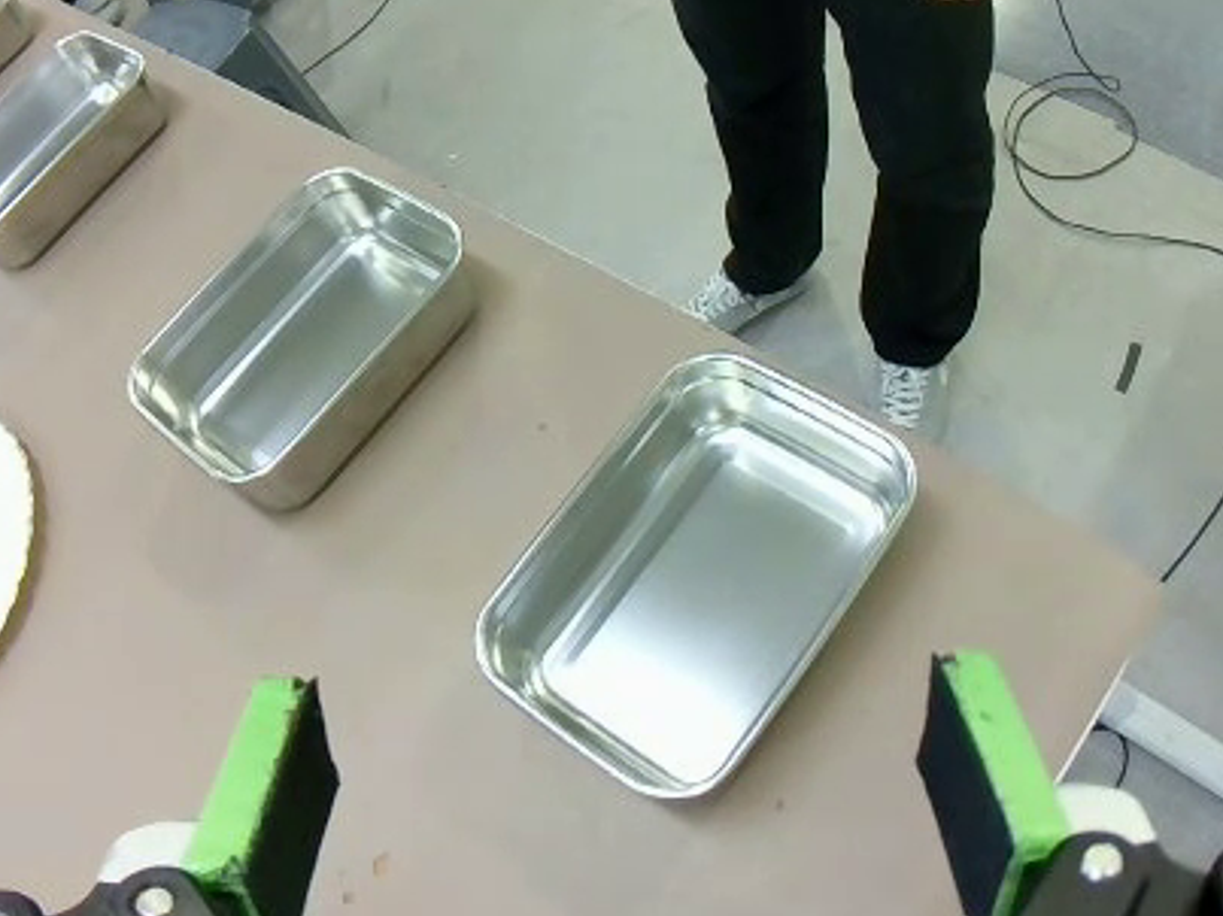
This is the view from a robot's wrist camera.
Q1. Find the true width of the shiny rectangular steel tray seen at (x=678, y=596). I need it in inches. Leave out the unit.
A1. 5.1

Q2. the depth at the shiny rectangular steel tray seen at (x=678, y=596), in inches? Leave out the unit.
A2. 19.9

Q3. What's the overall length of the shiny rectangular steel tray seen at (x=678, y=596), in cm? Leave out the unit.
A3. 19.0

